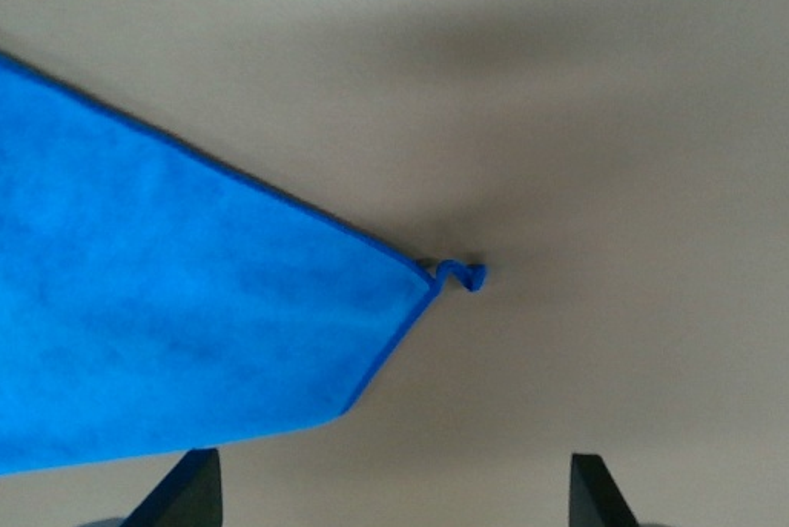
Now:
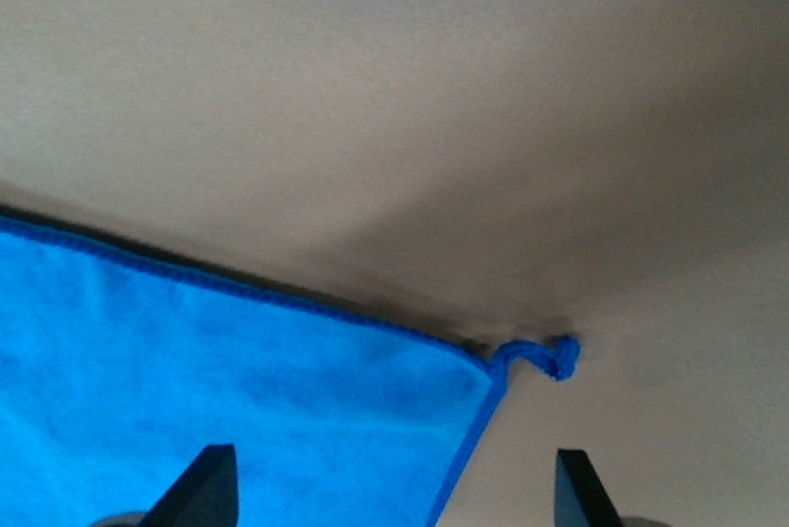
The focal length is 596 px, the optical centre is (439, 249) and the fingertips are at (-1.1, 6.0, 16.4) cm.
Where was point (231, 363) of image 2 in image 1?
[235, 256]
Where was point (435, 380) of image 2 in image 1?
[387, 286]
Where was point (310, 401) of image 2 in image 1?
[286, 294]
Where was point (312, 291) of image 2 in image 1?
[321, 208]
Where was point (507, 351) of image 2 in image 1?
[443, 267]
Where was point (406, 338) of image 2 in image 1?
[379, 251]
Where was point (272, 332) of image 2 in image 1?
[281, 235]
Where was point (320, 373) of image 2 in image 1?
[304, 272]
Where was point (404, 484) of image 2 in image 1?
[334, 372]
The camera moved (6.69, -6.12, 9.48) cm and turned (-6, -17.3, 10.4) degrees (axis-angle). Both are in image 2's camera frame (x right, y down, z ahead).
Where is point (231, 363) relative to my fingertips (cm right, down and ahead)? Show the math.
Same point in image 1: (235, 256)
Lens distortion: small
With the camera's turn undone = (235, 256) rotated by (6, 17.3, -10.4) degrees = (420, 214)
Disparity in x = 420 - 231 = 189 px
Pixels from centre = 420 - 439 = -19 px
Depth = (focal length × move right - pixels from centre × move ahead) / disparity = (596 × 6.69 - (-19) × 9.48) / 189 = (3987.24 - (-180.12)) / 189 = 4167.36 / 189 = 22.0 cm
Right of the camera = (x - centre x) × depth / focal length = (231 - 439) × 22.0 / 596 = -7.7 cm
Down from the camera = (y - centre y) × depth / focal length = (363 - 249) × 22.0 / 596 = 4.2 cm
Offset = (right, down, depth) - fingertips = (-7.7, 4.2, 22.0) - (-1.1, 6.0, 16.4) = (-6.6, -1.8, 5.6) cm
Between the fingers? no
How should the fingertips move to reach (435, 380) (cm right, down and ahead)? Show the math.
Same point in image 1: (387, 286)
Lens distortion: small
With the camera's turn undone = (387, 286) rotated by (6, 17.3, -10.4) degrees = (570, 216)
Disparity in y = 216 - 380 = -164 px
Pixels from centre = 216 - 249 = -33 px
Depth = (focal length × move down - pixels from centre × move ahead) / disparity = (596 × (-6.12) - (-33) × 9.48) / (-164) = (-3647.52 - (-312.84)) / (-164) = -3334.68 / (-164) = 20.3 cm
Right of the camera = (x - centre x) × depth / focal length = (435 - 439) × 20.3 / 596 = -0.1 cm
Down from the camera = (y - centre y) × depth / focal length = (380 - 249) × 20.3 / 596 = 4.5 cm
Offset = (right, down, depth) - fingertips = (-0.1, 4.5, 20.3) - (-1.1, 6.0, 16.4) = (1.0, -1.5, 3.9) cm
Between the fingers? no
